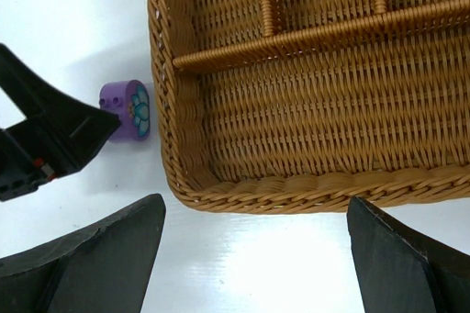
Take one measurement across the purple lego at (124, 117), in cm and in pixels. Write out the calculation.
True size ~ 5.6 cm
Edges: (124, 81), (124, 139)
Size in pixels = 139 - 81 = 58 px
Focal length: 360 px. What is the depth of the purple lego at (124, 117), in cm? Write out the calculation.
Depth = focal length * true size / size in pixels = 360 * 5.6 / 58 = 34.8 cm
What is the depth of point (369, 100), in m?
0.30
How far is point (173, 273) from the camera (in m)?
0.38
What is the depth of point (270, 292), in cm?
34.5
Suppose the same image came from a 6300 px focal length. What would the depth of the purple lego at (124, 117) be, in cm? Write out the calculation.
Depth = focal length * true size / size in pixels = 6300 * 5.6 / 58 = 608.3 cm
